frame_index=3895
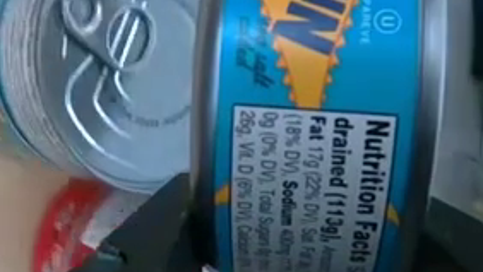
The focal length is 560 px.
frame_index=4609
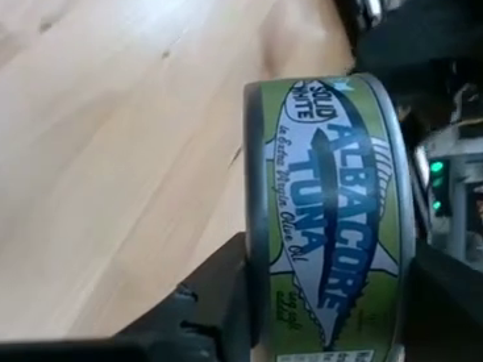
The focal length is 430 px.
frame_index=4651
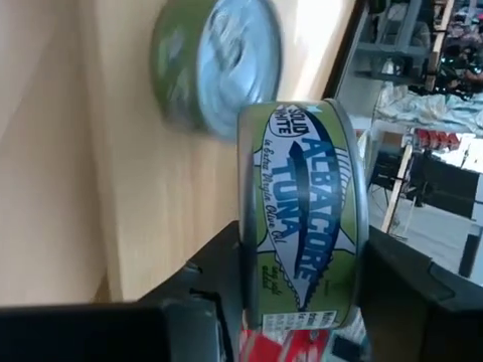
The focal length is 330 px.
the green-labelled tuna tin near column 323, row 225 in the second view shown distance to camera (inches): 3
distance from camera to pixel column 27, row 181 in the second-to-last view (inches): 7
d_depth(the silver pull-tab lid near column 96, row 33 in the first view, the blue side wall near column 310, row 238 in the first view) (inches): 3
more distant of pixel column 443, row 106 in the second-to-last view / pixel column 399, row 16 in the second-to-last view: pixel column 443, row 106 in the second-to-last view
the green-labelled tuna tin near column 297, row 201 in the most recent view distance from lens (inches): 3
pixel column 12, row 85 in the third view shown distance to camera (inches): 6
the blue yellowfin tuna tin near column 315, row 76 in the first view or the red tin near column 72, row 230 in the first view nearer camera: blue yellowfin tuna tin
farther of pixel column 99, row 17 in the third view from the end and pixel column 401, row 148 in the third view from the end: pixel column 99, row 17 in the third view from the end
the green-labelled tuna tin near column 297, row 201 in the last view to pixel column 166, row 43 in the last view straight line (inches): 5
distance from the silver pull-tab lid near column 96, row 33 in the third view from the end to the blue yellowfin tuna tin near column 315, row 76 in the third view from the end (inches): 4
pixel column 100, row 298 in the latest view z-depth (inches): 9
